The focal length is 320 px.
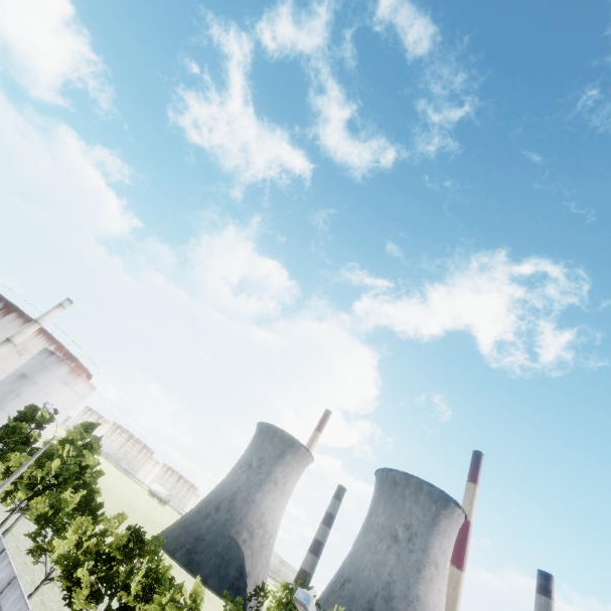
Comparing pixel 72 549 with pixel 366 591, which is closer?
pixel 72 549

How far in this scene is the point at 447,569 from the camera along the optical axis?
7605 centimetres

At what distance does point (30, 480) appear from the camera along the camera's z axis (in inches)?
997

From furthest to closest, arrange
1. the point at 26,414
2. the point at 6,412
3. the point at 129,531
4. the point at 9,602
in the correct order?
the point at 6,412 → the point at 26,414 → the point at 129,531 → the point at 9,602

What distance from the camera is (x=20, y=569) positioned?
28329 mm

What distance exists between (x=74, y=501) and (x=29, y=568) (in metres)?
10.4

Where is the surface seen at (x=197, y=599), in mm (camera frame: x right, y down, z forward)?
(-5843, 16010, 17908)

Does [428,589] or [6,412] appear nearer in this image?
[6,412]

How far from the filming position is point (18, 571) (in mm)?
27806

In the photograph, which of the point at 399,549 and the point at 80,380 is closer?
the point at 80,380

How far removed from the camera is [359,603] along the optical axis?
222 ft

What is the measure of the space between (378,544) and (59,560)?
76466 millimetres

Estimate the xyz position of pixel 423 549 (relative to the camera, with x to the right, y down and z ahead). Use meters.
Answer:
(27.04, 55.62, 74.38)

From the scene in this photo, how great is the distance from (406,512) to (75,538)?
78.4m

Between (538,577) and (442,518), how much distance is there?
65.5ft

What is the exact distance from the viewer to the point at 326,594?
242 feet

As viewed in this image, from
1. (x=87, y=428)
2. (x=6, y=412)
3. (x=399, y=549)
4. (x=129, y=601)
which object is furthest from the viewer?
(x=399, y=549)

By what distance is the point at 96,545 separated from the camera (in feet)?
71.1

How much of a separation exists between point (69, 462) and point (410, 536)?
77547mm

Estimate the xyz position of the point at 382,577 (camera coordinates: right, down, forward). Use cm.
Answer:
(1668, 5879, 7066)

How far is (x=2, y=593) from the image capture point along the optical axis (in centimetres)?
1653

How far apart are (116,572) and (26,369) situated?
2313 inches

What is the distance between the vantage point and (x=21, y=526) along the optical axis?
36780mm
